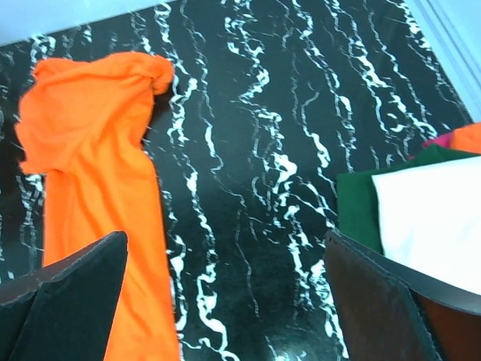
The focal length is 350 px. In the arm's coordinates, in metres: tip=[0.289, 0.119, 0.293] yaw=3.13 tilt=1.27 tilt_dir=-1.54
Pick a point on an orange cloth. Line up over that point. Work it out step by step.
Orange cloth: pixel (85, 111)
Spot straight below the gripper: (259, 303)
Error right in the picture ≈ -0.233 m
Error up in the picture ≈ 0.262 m
Picture right, in the arm's axes = (cos(yaw), sin(yaw)) = (cos(3.13), sin(3.13)) = (-1.000, 0.012)
Picture up, in the arm's axes = (-sin(yaw), cos(yaw)) = (-0.012, -1.000)
Move = error right × picture right + error up × picture up = -0.233 × (-1.000, 0.012) + 0.262 × (-0.012, -1.000) = (0.230, -0.265) m
New position = tip + move = (0.289, 0.119) + (0.230, -0.265) = (0.519, -0.146) m
Length of the move = √(0.230² + (-0.265)²) = 0.351 m
Already lined up (within 0.02 m)? 0.351 ≥ 0.02, so no
